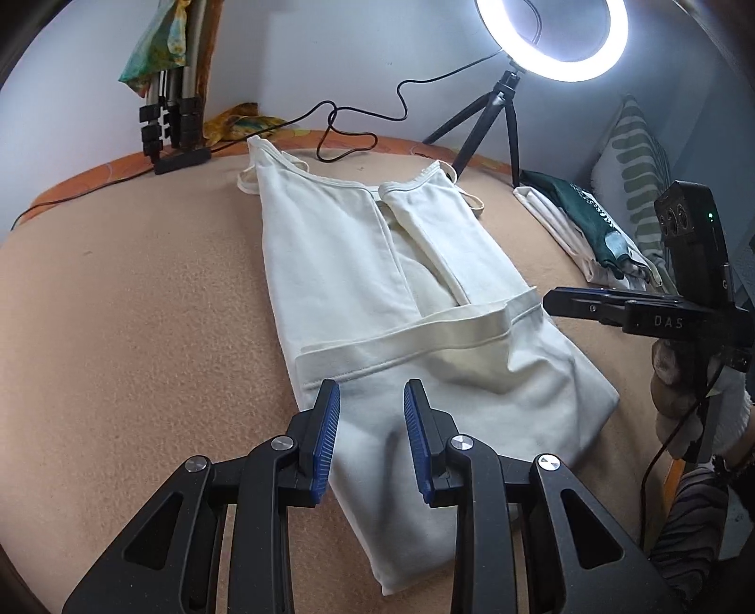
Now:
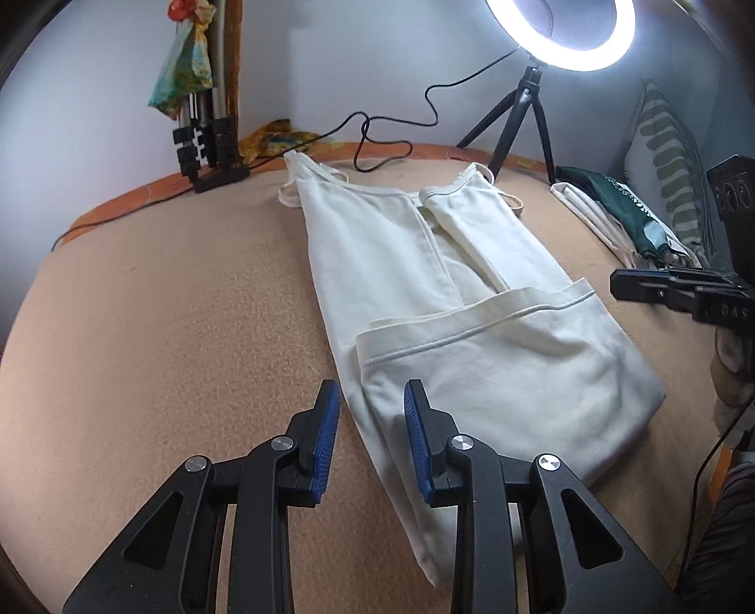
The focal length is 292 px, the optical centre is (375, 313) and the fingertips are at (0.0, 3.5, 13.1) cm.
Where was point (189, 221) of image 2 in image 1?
[147, 203]
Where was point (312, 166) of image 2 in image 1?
[274, 153]
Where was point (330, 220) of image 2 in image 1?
[286, 209]
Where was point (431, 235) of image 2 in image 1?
[387, 231]
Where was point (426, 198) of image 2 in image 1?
[385, 193]
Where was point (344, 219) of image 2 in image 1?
[301, 209]
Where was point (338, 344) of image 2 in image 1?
[286, 338]
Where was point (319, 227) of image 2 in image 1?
[274, 217]
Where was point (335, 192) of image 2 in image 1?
[294, 181]
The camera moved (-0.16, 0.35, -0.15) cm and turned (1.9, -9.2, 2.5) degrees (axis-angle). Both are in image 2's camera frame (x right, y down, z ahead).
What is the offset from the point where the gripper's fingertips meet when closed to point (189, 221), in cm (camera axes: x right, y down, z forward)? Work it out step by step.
Match in image 1: (147, 203)
Lens distortion: too large to triangulate
Depth by eye: about 23.4 cm
Right of the camera: about -18.1 cm
Down from the camera: about -9.1 cm
From the fingertips = (right, down, depth) - fingertips = (-18.1, -9.1, 23.4) - (0.0, 3.5, 13.1) = (-18.1, -12.6, 10.3) cm
Is that point where the fingertips would close? no
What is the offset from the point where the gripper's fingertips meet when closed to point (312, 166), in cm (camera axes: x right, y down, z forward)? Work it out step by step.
Match in image 1: (274, 153)
Lens distortion: too large to triangulate
Depth by eye: about 24.8 cm
Right of the camera: about -5.9 cm
Down from the camera: about -14.0 cm
From the fingertips = (right, down, depth) - fingertips = (-5.9, -14.0, 24.8) - (0.0, 3.5, 13.1) = (-5.9, -17.5, 11.7) cm
Is that point where the fingertips would close? no
